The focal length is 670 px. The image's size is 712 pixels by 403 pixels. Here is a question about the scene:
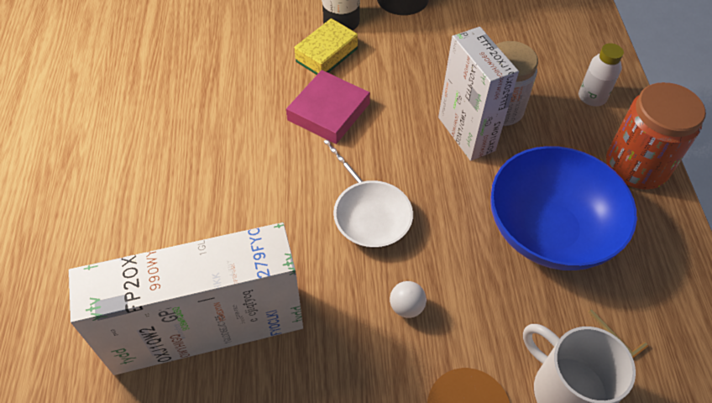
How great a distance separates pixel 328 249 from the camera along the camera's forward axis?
853 millimetres

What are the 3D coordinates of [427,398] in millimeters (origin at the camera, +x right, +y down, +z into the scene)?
(80, 219, 745)

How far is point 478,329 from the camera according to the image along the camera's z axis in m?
0.794

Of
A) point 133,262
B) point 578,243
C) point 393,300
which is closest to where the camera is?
point 133,262

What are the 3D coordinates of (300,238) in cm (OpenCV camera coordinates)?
(-7.2, 4.8, 86.2)

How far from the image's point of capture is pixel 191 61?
3.411 feet

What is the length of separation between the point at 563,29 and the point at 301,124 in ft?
1.536

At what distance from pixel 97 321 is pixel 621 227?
61.8 cm

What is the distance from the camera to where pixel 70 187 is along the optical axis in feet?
2.961

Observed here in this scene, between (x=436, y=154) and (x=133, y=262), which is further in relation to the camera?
(x=436, y=154)

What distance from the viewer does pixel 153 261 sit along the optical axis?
0.677 meters

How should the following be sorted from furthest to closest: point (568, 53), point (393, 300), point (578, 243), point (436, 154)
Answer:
point (568, 53)
point (436, 154)
point (578, 243)
point (393, 300)

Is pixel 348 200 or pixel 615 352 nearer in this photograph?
pixel 615 352

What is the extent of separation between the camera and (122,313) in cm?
65.1

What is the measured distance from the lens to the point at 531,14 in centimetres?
111.1

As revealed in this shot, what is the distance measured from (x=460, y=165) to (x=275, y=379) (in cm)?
38.5

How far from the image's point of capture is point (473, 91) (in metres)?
0.855

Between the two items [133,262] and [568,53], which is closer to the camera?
[133,262]

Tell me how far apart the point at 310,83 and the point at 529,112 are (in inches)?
12.81

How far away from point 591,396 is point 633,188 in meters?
0.311

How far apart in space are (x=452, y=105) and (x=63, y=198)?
53.9 cm

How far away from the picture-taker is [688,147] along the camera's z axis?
84.4 centimetres

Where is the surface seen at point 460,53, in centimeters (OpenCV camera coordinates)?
(13.2, -18.8, 84.9)
